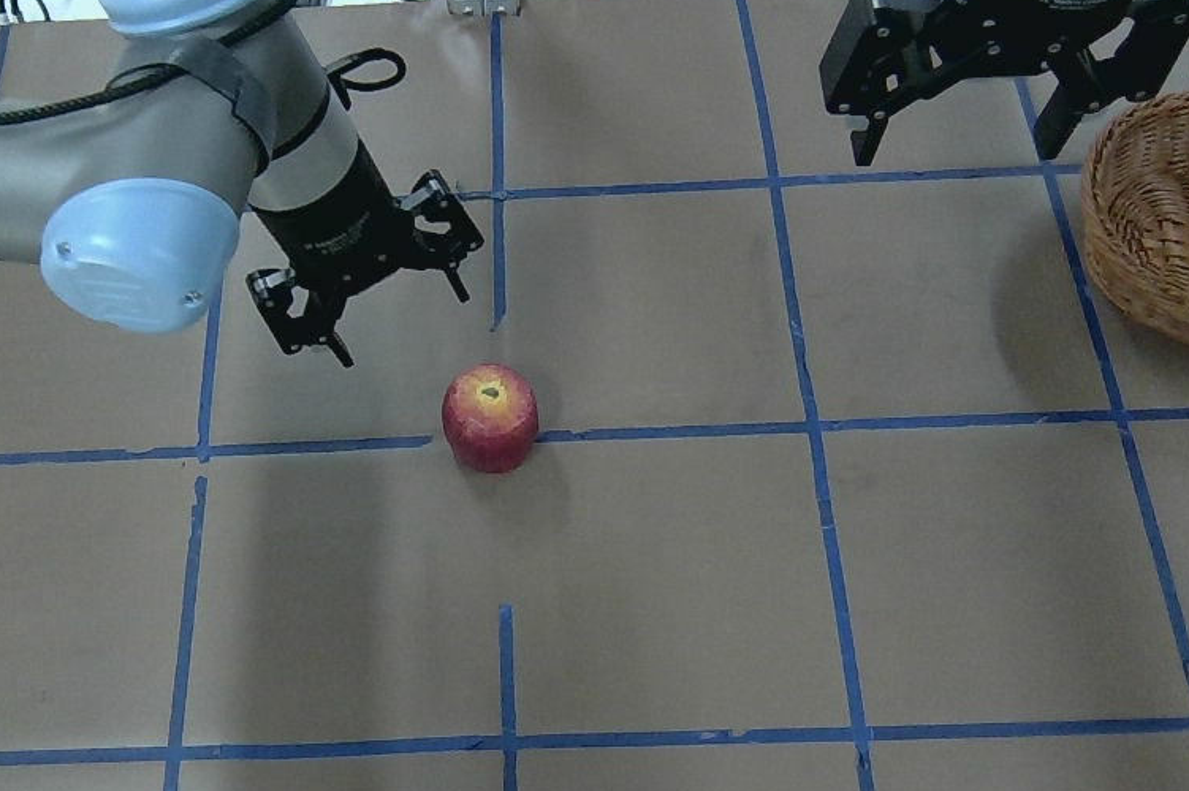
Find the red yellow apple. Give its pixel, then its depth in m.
(490, 410), 0.831 m
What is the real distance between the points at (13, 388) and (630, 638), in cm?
55.2
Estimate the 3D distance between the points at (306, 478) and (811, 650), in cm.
40.4
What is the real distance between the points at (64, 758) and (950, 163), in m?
0.87
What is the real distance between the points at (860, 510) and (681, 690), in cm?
19.9
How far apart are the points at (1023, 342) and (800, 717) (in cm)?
36.9
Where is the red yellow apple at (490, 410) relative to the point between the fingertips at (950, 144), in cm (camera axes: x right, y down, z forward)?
-23.3, 12.5, 26.4
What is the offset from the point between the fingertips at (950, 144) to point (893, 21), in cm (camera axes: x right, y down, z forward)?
-6.4, -2.7, -9.2
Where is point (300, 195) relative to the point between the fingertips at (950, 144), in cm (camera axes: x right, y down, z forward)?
-33.9, 1.7, 3.8
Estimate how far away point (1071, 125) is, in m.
0.54
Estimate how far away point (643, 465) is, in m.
0.87
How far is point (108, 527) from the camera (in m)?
0.87
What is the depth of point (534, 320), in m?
0.93
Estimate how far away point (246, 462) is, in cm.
88.8
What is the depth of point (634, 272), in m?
0.94
